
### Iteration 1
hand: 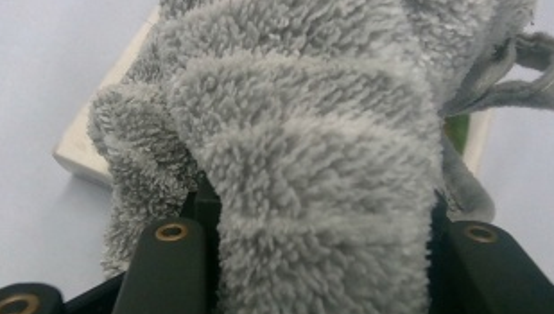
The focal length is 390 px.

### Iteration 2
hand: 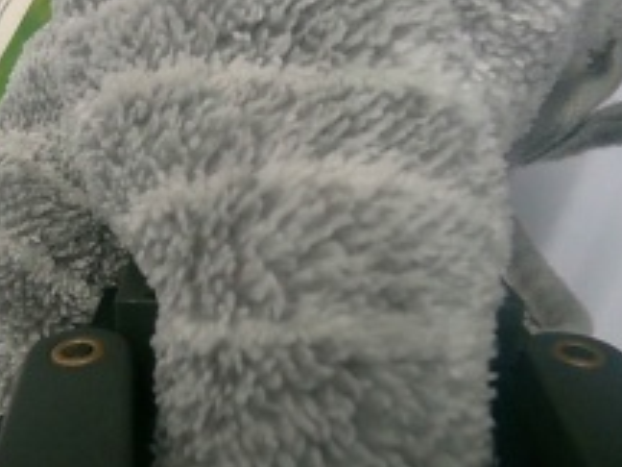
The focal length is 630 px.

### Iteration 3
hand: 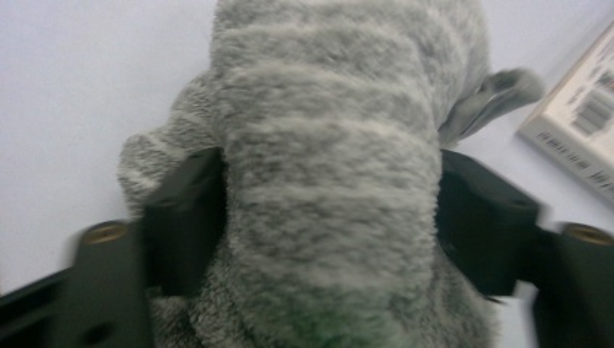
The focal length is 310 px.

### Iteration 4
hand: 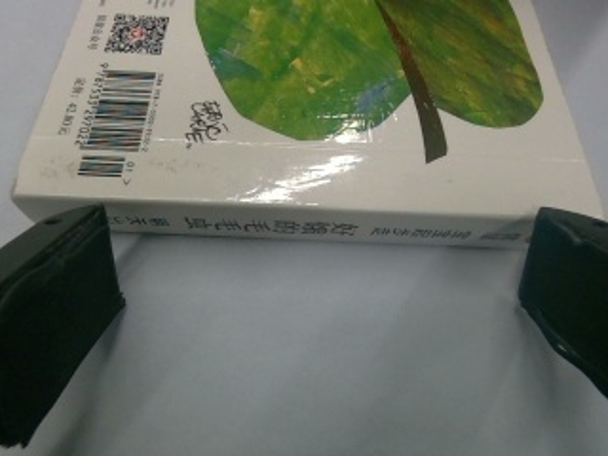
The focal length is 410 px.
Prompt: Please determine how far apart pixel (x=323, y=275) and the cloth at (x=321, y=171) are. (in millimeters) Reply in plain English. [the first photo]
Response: Around 17 mm.

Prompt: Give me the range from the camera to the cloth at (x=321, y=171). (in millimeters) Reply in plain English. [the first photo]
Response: Estimated at 66 mm.

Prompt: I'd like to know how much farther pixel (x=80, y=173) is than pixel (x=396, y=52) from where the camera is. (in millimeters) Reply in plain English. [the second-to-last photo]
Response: by 51 mm

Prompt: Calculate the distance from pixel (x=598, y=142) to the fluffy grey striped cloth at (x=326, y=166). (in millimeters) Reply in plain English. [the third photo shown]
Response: About 144 mm, straight-line.

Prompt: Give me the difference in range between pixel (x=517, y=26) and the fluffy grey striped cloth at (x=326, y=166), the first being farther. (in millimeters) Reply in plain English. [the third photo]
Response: Roughly 121 mm farther from the camera.

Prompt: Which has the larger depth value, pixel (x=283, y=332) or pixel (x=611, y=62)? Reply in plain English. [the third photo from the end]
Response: The farther one is pixel (x=611, y=62).

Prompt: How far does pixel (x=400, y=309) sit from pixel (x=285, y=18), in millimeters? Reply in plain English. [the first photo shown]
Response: It's about 56 mm.

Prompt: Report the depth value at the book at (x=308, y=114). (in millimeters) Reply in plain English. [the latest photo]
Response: Its depth is about 87 mm.

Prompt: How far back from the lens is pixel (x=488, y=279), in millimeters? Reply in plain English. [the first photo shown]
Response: Estimated at 62 mm.

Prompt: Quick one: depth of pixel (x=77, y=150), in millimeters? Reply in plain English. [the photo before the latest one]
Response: Roughly 127 mm.

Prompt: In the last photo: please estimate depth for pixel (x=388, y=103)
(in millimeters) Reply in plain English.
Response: Around 90 mm.

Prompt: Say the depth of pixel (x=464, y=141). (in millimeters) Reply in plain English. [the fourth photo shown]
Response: About 87 mm from the camera.

